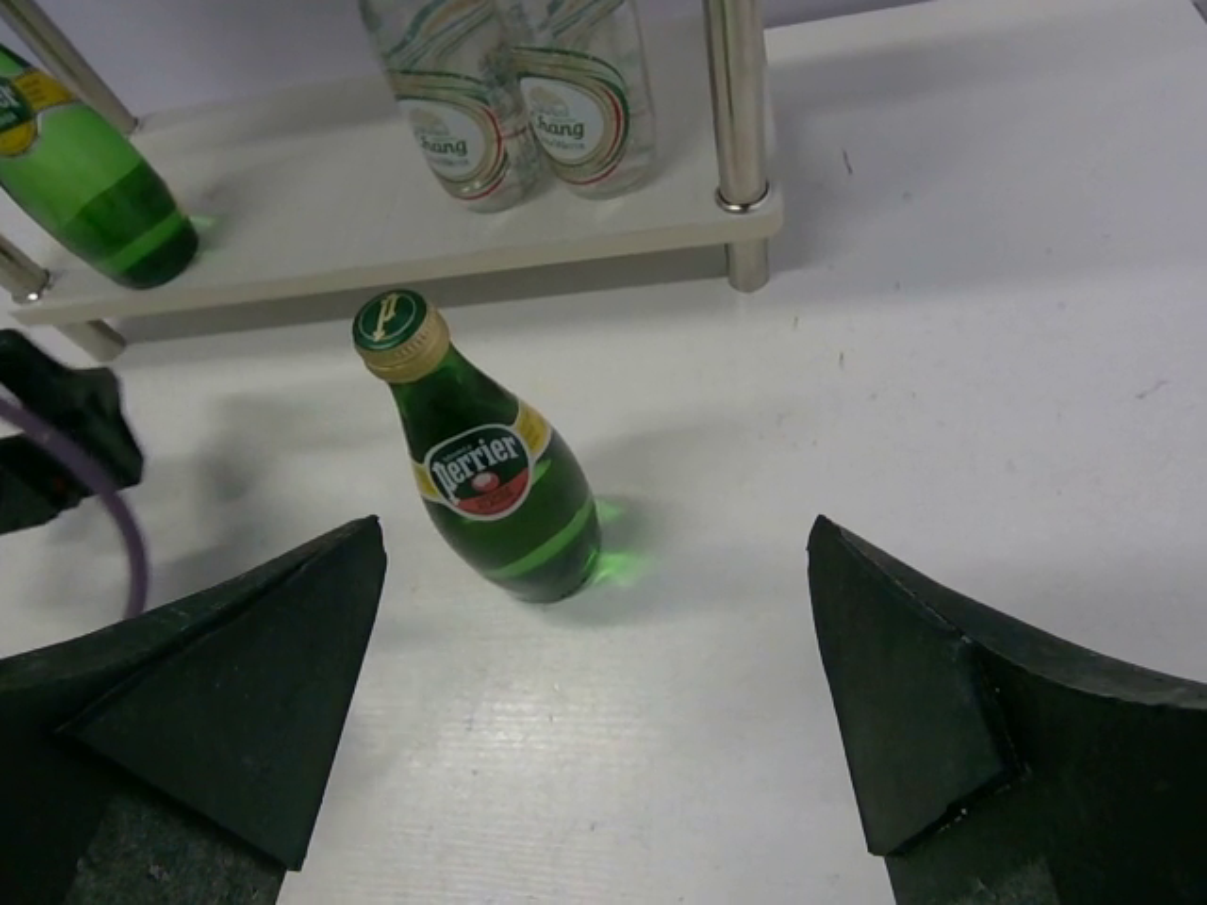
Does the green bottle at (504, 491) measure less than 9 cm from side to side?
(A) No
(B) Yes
(B)
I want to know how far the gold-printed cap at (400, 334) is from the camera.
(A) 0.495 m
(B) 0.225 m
(B)
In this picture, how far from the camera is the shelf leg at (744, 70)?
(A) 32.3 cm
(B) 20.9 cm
(A)
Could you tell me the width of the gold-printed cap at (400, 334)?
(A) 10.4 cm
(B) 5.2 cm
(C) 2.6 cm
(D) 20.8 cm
(C)
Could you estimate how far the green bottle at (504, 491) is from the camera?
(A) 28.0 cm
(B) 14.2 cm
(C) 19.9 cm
(A)
